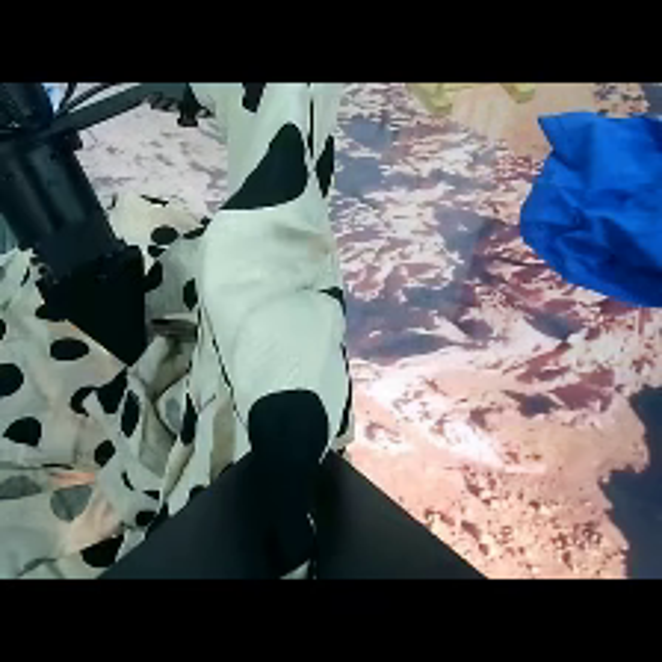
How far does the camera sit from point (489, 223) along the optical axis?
0.63m

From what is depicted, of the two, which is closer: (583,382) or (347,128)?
(583,382)

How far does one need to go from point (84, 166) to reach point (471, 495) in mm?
495

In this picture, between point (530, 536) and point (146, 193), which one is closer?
point (530, 536)

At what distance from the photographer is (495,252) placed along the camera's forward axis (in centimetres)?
60.4

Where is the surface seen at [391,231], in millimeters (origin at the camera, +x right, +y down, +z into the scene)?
(95, -123, 622)

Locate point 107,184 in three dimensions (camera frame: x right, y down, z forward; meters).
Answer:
(-0.177, -0.179, 0.668)

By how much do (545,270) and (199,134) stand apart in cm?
37.7

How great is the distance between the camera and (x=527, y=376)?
521 millimetres

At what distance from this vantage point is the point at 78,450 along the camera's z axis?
1.547ft

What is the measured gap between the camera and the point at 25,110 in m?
0.37

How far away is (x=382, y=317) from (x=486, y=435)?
13.0 cm

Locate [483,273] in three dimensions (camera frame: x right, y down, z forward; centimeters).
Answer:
(17.0, -8.1, 58.9)

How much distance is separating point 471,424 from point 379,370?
0.08 metres

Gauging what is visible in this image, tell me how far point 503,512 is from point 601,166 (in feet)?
1.16

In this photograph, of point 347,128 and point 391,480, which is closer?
point 391,480

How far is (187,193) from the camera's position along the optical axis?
0.66 m

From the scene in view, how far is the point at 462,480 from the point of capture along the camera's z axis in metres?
0.47

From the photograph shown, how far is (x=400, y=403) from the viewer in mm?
505

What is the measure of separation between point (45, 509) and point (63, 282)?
151mm

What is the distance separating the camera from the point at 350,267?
59.2 centimetres
